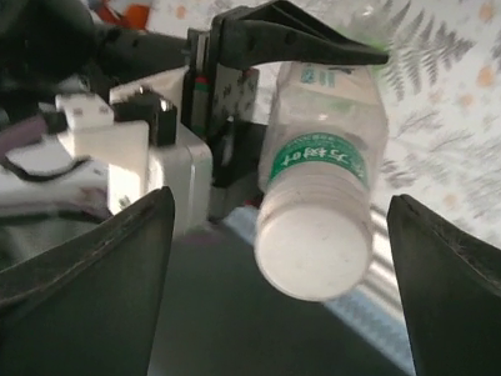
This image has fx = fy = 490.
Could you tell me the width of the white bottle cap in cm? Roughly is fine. 4 centimetres
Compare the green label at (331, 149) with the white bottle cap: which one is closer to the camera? the white bottle cap
